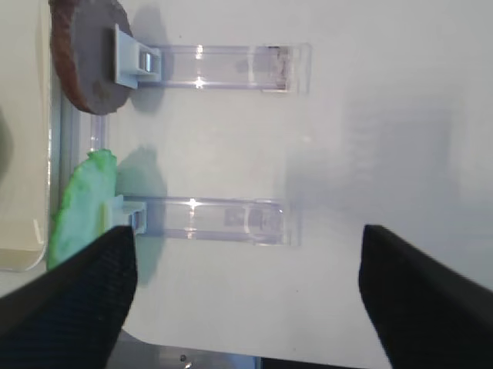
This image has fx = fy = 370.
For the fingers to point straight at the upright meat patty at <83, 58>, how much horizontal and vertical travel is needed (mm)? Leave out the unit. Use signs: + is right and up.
[-100, +48]

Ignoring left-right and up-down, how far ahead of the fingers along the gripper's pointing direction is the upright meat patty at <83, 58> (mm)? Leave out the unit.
137

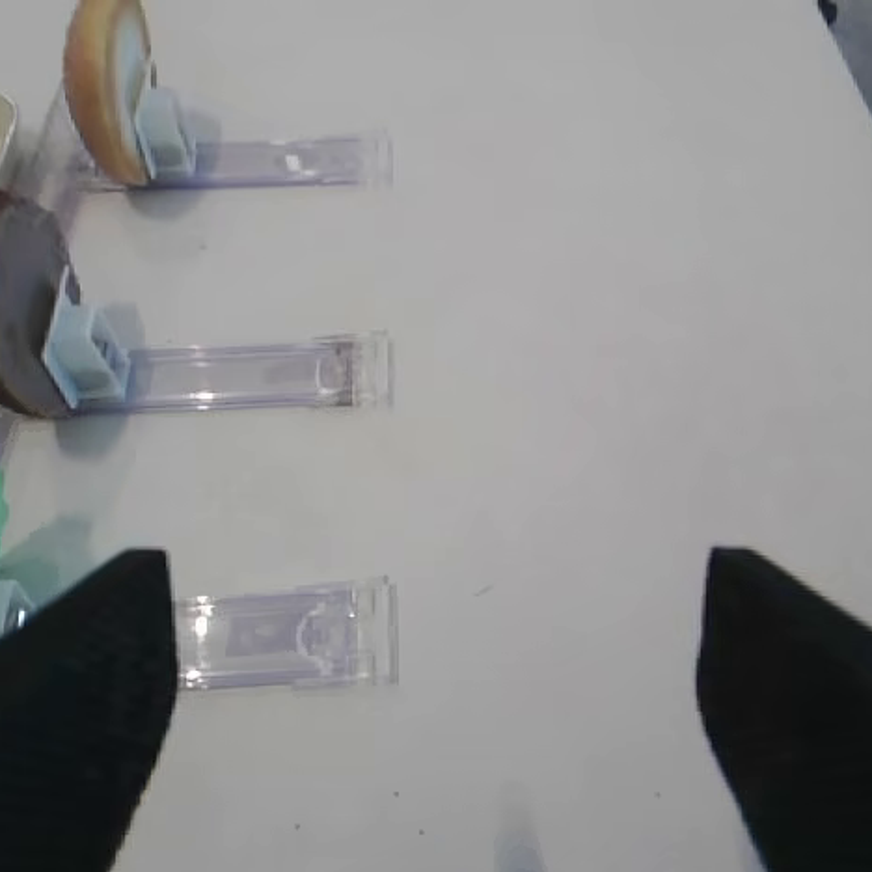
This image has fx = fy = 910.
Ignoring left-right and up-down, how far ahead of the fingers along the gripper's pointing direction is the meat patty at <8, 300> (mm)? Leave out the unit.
233

